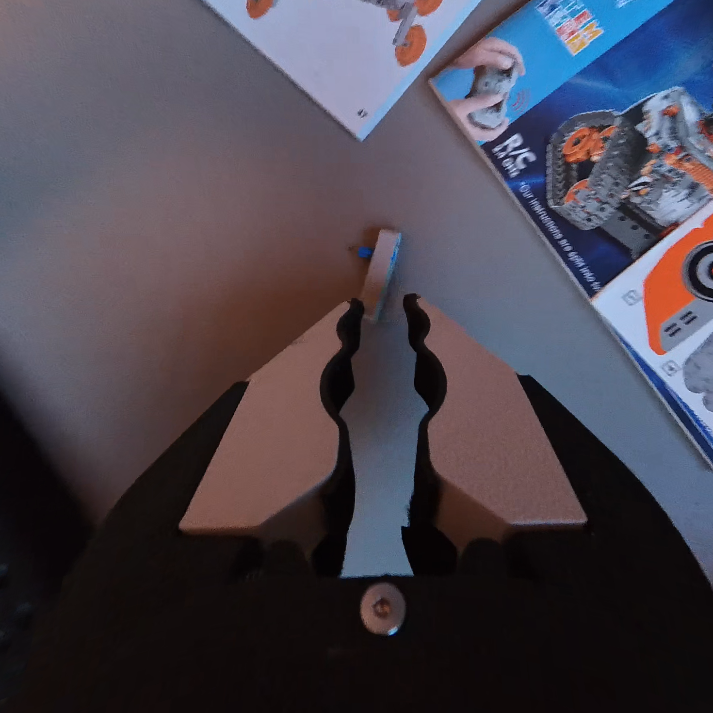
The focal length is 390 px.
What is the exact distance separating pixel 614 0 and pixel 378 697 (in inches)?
8.22

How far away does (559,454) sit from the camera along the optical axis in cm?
7.4

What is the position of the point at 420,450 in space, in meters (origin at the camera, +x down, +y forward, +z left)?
(0.018, 0.078, -0.013)

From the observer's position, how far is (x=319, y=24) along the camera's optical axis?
0.547ft

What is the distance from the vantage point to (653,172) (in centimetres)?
13.0

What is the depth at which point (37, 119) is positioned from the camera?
0.215 m

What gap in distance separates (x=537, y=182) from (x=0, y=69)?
0.287 m

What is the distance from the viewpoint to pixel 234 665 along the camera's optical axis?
0.049 metres

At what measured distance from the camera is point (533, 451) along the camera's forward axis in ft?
0.245

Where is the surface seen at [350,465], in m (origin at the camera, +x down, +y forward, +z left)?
(0.023, 0.084, 0.001)

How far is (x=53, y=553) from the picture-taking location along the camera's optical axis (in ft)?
0.648

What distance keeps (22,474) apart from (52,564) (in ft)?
0.151

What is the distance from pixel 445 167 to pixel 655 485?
0.480 ft

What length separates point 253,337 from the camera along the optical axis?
18.4cm

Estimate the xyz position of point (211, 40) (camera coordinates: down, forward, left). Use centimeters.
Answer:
(-15.0, 18.4, 6.7)

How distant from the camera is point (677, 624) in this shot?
50 mm
